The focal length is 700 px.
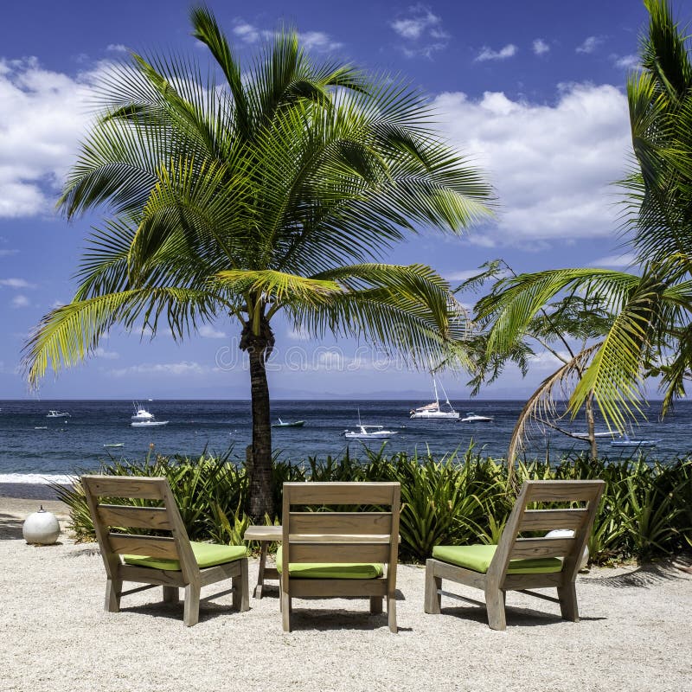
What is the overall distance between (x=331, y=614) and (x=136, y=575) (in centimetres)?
140

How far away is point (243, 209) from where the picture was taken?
7.70m

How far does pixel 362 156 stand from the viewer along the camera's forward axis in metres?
7.23

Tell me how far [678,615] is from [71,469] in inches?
1116

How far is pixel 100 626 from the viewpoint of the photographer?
462cm

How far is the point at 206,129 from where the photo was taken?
25.8 ft

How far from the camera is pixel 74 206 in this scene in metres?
8.63

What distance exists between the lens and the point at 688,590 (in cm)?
609

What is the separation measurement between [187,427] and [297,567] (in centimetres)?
5484

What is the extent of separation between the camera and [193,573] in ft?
15.3

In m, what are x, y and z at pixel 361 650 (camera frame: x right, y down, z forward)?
(0.09, 1.80, 4.16)

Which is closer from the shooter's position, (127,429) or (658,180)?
(658,180)

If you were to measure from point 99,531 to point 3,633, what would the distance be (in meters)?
0.82

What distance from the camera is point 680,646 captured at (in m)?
4.39

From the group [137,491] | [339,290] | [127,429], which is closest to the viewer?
[137,491]

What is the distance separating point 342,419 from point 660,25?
6132 centimetres

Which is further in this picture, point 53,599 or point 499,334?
point 499,334

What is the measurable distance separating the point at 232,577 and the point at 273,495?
2981 mm

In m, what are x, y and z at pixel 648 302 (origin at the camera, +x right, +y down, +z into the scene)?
(2.81, -0.41, 6.56)

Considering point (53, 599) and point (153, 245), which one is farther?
point (153, 245)

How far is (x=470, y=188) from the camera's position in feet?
25.7

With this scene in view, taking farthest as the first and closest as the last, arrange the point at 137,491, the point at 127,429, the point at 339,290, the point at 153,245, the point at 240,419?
the point at 240,419 → the point at 127,429 → the point at 153,245 → the point at 339,290 → the point at 137,491

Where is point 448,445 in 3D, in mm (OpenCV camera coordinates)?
(6010, 5858, 41312)
